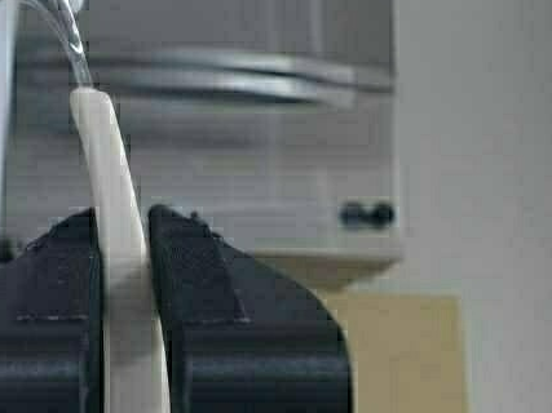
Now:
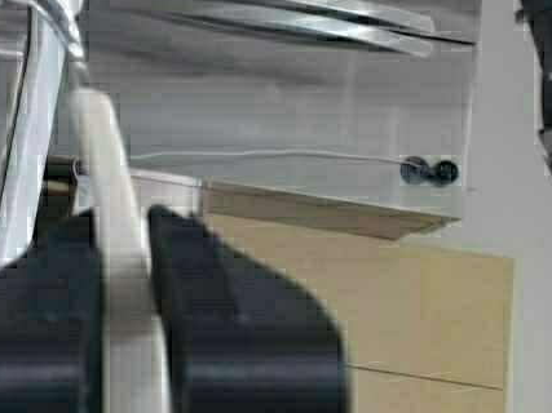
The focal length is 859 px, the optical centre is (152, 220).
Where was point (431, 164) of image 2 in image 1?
[368, 206]
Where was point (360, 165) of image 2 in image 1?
[299, 216]
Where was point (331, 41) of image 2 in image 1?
[256, 98]
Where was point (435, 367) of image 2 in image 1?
[395, 411]
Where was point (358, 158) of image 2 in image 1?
[297, 209]
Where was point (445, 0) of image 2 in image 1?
[360, 53]
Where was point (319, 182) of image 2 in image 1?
[262, 236]
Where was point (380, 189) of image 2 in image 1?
[322, 237]
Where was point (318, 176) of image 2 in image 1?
[260, 230]
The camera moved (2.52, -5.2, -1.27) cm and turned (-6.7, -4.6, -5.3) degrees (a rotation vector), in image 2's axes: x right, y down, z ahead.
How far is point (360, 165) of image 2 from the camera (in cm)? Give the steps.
In image 1: (299, 216)
Lens distortion: small
With the camera's turn undone = (299, 216) rotated by (6.7, 4.6, 5.3) degrees = (377, 131)
Disparity in y = 131 - 165 = -34 px
Pixels from centre = 131 - 220 = -89 px
Depth = (focal length * move down - pixels from centre * move ahead) / disparity = (859 * (-5.2) - (-89) * (-1.27)) / (-34) = (-4466.8 - 113.03) / (-34) = -4579.83 / (-34) = 134.7 cm
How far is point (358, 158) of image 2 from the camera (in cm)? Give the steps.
In image 1: (297, 209)
Lens distortion: small
With the camera's turn undone = (297, 209) rotated by (6.7, 4.6, 5.3) degrees = (376, 124)
Disparity in y = 124 - 158 = -34 px
Pixels from centre = 124 - 220 = -96 px
Depth = (focal length * move down - pixels from centre * move ahead) / disparity = (859 * (-5.2) - (-96) * (-1.27)) / (-34) = (-4466.8 - 121.92) / (-34) = -4588.72 / (-34) = 135.0 cm
